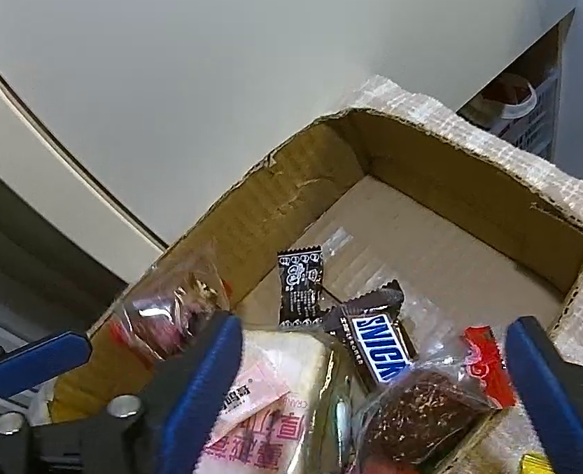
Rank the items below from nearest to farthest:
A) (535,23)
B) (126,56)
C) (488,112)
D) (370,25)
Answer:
1. (126,56)
2. (370,25)
3. (535,23)
4. (488,112)

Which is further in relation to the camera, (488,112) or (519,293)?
(488,112)

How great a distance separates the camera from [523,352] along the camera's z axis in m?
0.094

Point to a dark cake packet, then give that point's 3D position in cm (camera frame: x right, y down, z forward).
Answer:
(424, 420), at (4.6, 6.8, 14.3)

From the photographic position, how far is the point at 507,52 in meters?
0.448

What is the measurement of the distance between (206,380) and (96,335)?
0.164 m

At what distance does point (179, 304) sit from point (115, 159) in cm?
11.7

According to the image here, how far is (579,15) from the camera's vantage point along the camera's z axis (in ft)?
1.577

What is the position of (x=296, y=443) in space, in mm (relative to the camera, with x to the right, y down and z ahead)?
(-1, 92, 178)

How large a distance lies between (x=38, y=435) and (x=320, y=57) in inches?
12.46

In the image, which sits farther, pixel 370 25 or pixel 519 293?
pixel 370 25

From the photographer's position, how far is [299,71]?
31.9cm

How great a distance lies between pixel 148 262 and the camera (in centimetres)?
33.0

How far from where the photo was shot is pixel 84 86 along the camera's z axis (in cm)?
23.5

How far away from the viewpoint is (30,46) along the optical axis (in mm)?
200

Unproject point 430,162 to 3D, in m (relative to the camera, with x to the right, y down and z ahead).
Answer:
(0.074, -0.040, 0.222)

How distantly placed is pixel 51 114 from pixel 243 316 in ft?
0.574

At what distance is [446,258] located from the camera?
0.231m
